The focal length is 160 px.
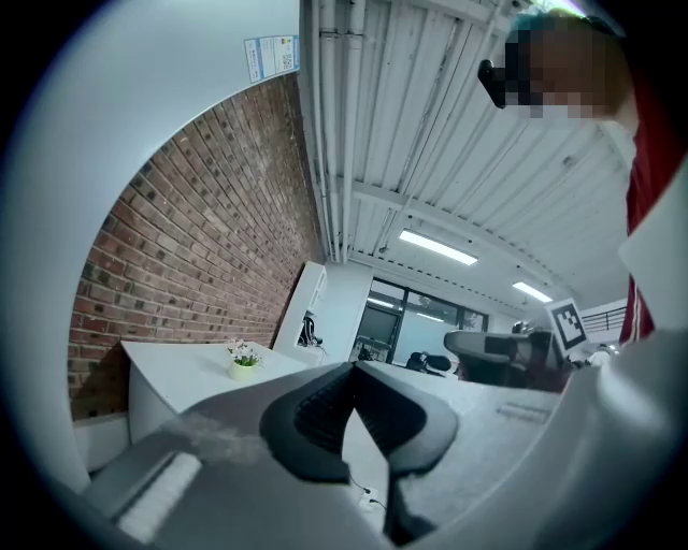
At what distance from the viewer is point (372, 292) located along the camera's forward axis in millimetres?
3625

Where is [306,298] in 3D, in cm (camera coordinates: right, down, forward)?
(-51.1, 25.5, 204.5)

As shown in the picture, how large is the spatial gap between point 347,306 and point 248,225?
252.6cm

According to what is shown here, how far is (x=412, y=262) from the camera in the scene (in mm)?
3204

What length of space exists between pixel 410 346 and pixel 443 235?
2396 millimetres

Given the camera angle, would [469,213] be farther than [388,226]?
No

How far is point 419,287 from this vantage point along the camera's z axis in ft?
11.51

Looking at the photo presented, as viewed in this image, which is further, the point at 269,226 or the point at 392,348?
the point at 392,348

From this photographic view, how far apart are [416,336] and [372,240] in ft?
7.62

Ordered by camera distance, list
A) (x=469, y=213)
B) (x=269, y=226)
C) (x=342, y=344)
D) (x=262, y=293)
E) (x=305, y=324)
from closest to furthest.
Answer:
(x=269, y=226) < (x=262, y=293) < (x=469, y=213) < (x=305, y=324) < (x=342, y=344)

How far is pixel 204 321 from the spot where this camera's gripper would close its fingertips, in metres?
1.13

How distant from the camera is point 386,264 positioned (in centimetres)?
345.4

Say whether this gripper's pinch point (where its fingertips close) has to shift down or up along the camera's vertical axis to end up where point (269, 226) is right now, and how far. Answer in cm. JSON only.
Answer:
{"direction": "up", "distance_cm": 47.8}

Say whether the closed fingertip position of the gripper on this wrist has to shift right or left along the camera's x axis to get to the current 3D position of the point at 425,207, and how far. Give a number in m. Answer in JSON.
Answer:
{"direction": "right", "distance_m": 0.942}

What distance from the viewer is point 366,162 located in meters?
1.60

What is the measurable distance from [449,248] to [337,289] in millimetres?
2191

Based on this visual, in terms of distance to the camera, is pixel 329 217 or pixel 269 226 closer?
pixel 269 226

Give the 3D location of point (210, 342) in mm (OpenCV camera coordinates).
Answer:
(-913, 428, 856)

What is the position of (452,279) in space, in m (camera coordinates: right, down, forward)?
(2.324, 0.032, 3.219)

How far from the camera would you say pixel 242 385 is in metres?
0.59

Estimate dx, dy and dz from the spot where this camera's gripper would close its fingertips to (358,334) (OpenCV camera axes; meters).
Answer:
(0.245, 1.150, 3.239)

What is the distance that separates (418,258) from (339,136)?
2.43 meters

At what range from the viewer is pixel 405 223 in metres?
2.26

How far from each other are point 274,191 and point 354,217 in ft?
5.36

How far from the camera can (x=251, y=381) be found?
25.83 inches

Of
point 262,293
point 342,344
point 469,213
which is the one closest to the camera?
point 262,293

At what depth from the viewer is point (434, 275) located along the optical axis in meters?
3.33
